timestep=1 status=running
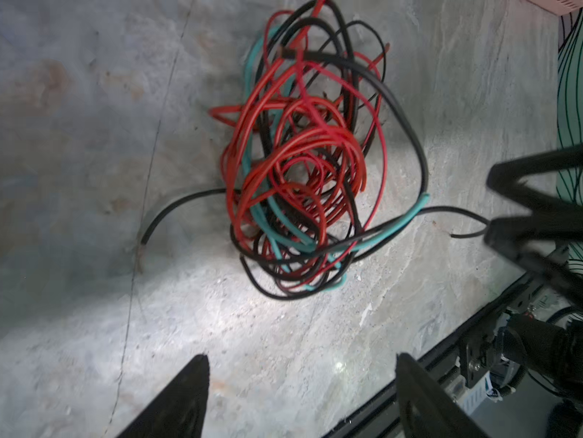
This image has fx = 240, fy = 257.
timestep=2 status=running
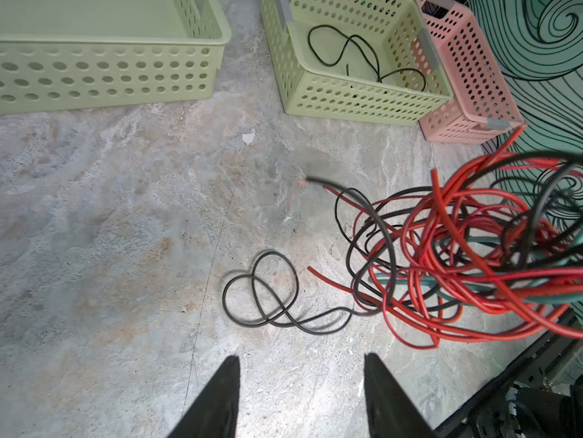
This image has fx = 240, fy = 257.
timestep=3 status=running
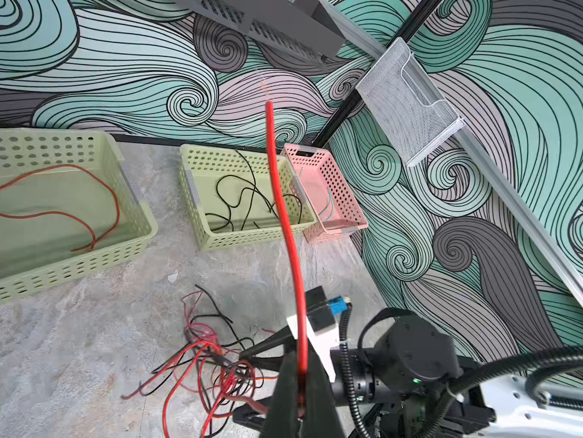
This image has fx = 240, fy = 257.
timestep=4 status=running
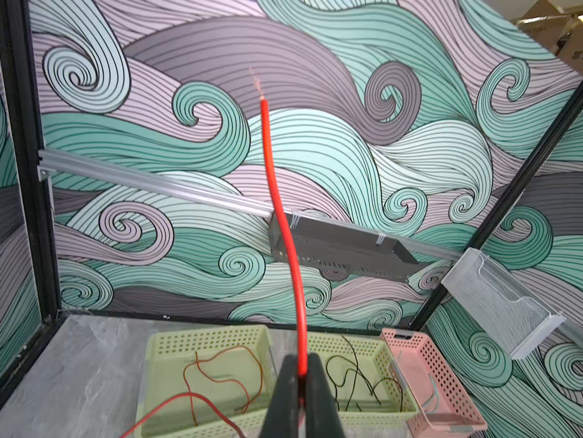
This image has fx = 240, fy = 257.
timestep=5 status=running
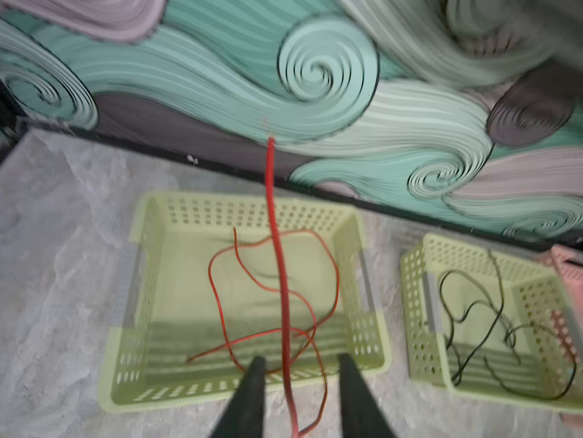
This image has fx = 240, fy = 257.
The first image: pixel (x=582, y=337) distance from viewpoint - 26.9 cm
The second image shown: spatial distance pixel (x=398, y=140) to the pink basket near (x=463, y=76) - 31.3 cm
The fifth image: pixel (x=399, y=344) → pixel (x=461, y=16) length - 40.9 cm
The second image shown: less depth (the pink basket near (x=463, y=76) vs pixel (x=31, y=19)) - pixel (x=31, y=19)
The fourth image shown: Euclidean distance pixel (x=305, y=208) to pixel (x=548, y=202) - 70.1 cm
